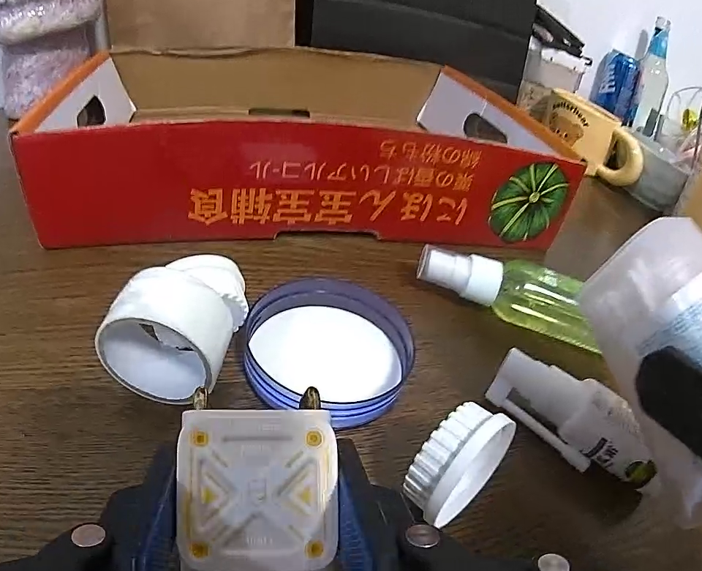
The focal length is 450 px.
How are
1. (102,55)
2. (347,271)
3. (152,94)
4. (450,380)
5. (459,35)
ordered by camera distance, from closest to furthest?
(450,380), (347,271), (102,55), (152,94), (459,35)

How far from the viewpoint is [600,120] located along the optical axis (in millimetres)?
435

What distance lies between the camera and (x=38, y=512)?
0.105 metres

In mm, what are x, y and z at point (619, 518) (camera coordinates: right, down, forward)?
(119, 90, 147)

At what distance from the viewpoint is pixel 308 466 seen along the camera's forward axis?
0.328 ft

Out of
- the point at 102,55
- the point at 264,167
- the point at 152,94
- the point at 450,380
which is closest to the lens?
the point at 450,380

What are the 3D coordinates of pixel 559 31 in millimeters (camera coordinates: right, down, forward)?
(269, -308, 445)

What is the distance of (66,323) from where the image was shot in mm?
168

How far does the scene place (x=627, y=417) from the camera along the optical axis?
154 millimetres

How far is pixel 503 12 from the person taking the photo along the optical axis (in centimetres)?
41.7

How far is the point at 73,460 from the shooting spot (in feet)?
0.404

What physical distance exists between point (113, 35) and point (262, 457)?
488 mm

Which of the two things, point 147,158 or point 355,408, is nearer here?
point 355,408

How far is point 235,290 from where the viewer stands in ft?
0.523

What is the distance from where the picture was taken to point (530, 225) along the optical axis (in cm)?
27.6

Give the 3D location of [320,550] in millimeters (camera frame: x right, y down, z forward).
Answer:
(-5, 61, 91)

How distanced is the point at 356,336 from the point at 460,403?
53 mm

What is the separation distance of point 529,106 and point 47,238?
540mm

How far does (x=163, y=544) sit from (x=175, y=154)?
0.552 feet

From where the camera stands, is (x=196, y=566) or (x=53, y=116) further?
(x=53, y=116)

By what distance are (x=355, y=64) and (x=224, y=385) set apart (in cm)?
34.6

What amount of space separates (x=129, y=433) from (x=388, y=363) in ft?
0.344
